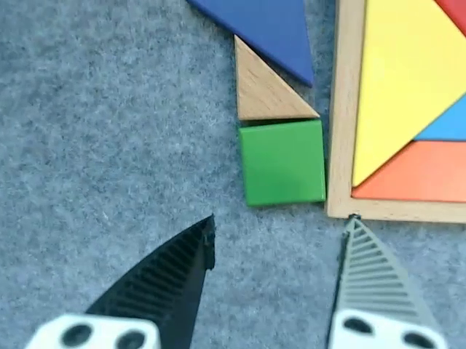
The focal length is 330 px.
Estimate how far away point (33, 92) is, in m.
0.155
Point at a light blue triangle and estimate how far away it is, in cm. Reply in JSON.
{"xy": [448, 123], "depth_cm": 13.2}
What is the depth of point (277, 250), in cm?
16.0
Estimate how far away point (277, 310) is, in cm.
16.5
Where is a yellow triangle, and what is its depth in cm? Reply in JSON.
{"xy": [408, 72], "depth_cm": 13.0}
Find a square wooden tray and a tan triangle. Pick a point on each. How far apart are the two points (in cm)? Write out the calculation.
Square wooden tray: at (336, 110), depth ≈ 13.6 cm
Tan triangle: at (266, 93), depth ≈ 13.7 cm
Difference across the image ≈ 3.0 cm
Depth difference = 13.7 - 13.6 = 0.1 cm
Distance = √(difference across the image² + depth difference²) = √(3.0² + 0.1²) = 3.0 cm
